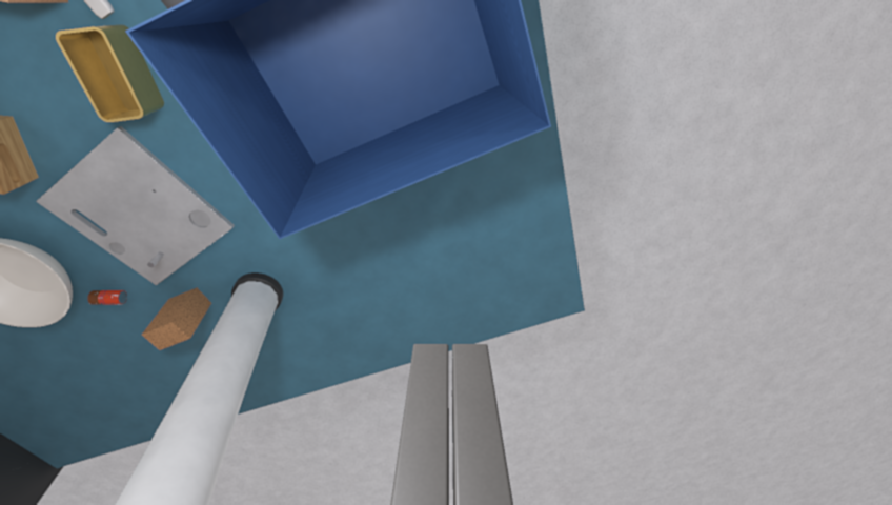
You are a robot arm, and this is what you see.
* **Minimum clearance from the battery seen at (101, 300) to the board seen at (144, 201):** 0.06 meters
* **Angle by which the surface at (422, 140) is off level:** 90 deg
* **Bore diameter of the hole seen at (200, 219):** 0.03 meters
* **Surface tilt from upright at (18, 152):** 0 deg
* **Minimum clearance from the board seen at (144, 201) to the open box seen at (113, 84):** 0.03 meters
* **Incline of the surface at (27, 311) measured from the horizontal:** 55 deg
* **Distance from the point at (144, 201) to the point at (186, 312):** 0.20 meters
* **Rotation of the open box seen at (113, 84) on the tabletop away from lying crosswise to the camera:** 84 deg
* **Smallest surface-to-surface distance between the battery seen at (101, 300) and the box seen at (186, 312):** 0.07 meters
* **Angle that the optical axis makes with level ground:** 57 deg
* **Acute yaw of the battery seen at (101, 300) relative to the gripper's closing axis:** 4 deg
